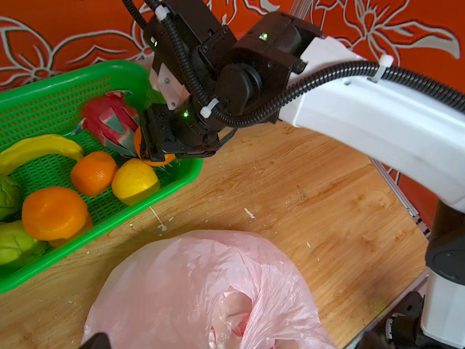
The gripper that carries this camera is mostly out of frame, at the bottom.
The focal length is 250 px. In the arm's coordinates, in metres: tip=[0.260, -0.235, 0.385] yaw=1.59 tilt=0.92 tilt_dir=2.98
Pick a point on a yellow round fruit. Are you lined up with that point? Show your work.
Yellow round fruit: at (135, 182)
Spot straight below the gripper: (178, 330)
Gap right in the picture ≈ -0.090 m
Gap up in the picture ≈ 0.209 m
Picture right, in the arm's axes = (cos(yaw), sin(yaw)) = (cos(1.59), sin(1.59)) = (-0.019, 1.000)
Picture up, in the arm's axes = (-sin(yaw), cos(yaw)) = (-1.000, -0.019)
Move = gap right × picture right + gap up × picture up = -0.090 × (-0.019, 1.000) + 0.209 × (-1.000, -0.019) = (-0.207, -0.094) m
Goal = tip + move = (0.260, -0.235) + (-0.207, -0.094) = (0.053, -0.329) m
Length of the move = √((-0.207)² + (-0.094)²) = 0.227 m
Lined up (within 0.02 m)? 0.227 ≥ 0.02, so no
